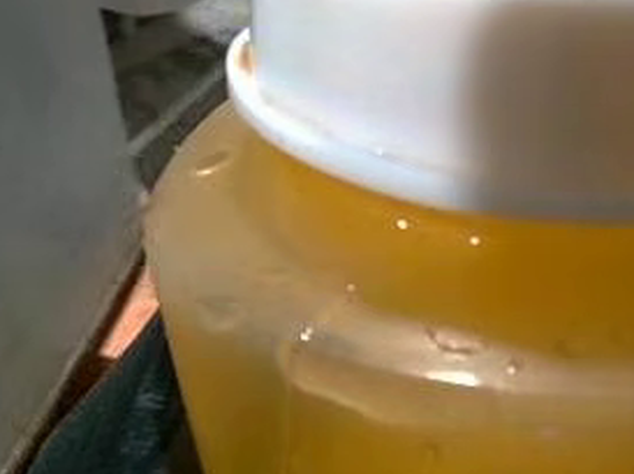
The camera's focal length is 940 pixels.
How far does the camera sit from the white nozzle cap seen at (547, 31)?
0.054 metres
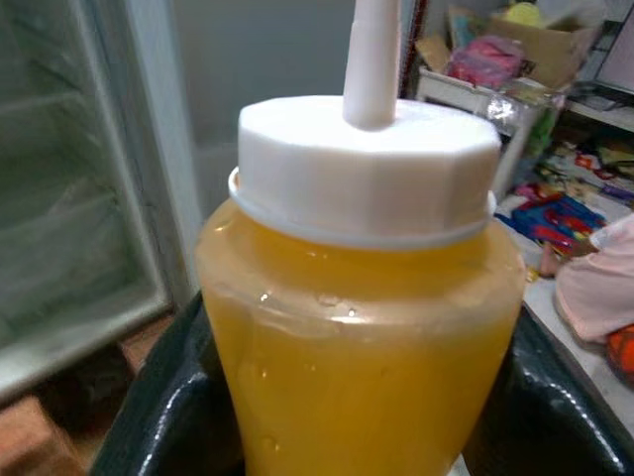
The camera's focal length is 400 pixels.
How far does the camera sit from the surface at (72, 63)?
0.542 metres
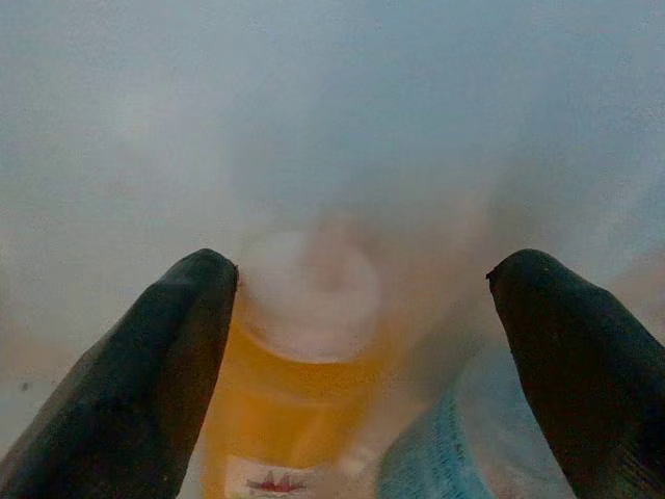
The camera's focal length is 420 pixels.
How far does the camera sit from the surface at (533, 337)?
0.082 metres
